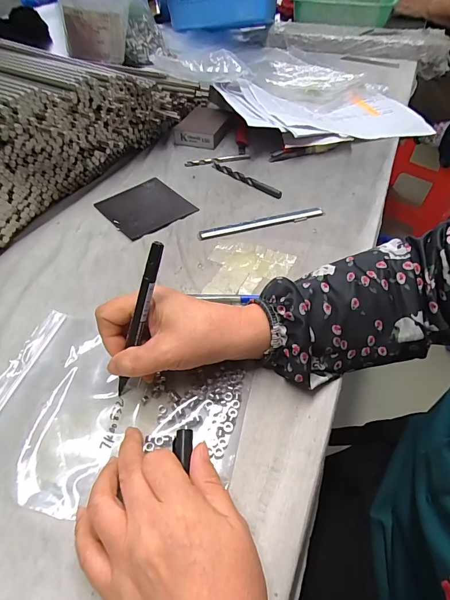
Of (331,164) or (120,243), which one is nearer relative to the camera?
(120,243)

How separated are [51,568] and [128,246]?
0.295 meters

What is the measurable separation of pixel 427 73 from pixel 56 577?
1.118m

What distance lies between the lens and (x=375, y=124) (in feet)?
1.966

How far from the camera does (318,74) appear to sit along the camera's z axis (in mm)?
715

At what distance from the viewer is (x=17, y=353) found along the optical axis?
30.5cm

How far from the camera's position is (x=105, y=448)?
0.254 meters

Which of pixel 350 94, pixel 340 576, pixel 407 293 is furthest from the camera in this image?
pixel 350 94

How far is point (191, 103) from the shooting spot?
624mm

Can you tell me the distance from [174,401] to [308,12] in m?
1.071

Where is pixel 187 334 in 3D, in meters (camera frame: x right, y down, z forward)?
(-0.027, 0.024, 0.242)

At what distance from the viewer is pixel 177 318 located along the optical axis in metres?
0.247

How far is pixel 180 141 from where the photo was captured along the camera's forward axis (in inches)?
22.00

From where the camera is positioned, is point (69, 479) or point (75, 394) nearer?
point (69, 479)

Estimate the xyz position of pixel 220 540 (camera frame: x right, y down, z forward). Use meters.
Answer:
(-0.002, 0.124, 0.178)

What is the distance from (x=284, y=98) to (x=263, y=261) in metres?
0.454

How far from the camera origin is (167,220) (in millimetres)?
430

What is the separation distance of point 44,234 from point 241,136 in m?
0.324

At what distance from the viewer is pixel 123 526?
0.191 m

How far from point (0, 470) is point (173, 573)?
15.3cm

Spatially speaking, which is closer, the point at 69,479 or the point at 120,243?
the point at 69,479

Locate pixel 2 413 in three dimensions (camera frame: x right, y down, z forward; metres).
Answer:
(-0.174, 0.089, 0.269)

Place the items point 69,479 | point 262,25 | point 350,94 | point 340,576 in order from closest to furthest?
point 69,479 < point 340,576 < point 350,94 < point 262,25
